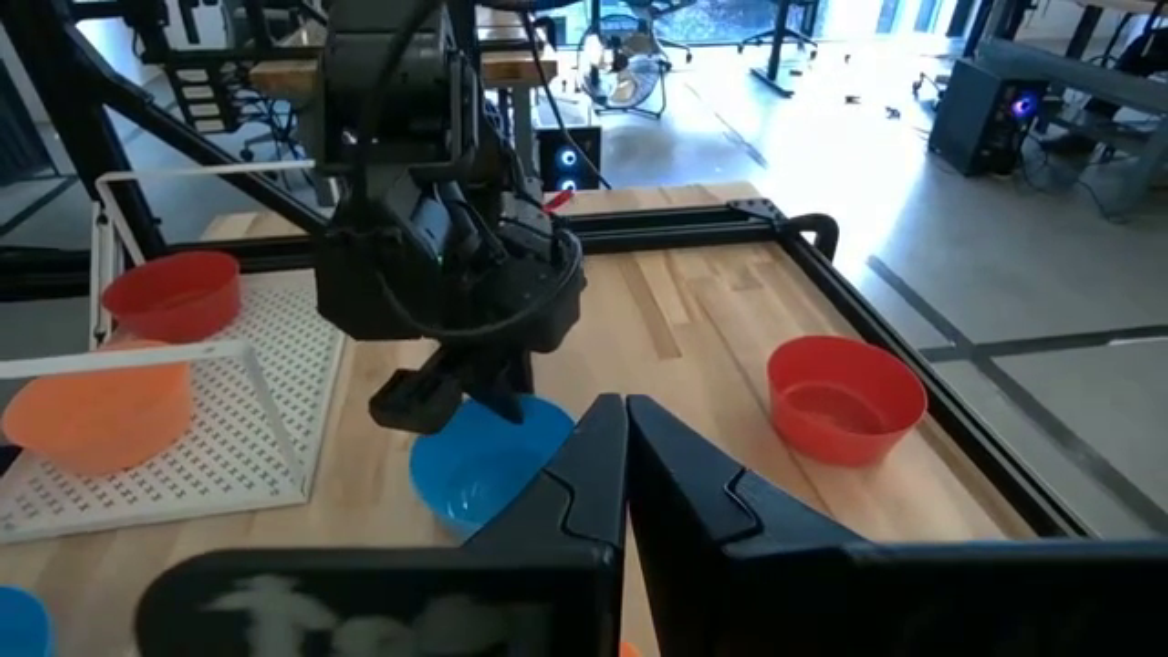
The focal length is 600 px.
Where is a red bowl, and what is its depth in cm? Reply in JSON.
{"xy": [849, 402], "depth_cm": 51.0}
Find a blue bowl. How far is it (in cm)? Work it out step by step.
Pixel: (477, 462)
Endpoints: (428, 506), (536, 398)
Span in pixels = sqrt((536 - 428)^2 + (506 - 398)^2) = 153 px
Actual span: about 11.0 cm
Distance from the camera = focal length * actual span / span in pixels = 600 * 11.0 / 153 = 43.1 cm
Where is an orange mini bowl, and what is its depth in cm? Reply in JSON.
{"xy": [99, 420], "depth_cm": 45.0}
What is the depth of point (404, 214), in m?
0.282
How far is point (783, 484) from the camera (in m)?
0.442
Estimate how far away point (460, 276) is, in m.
0.364
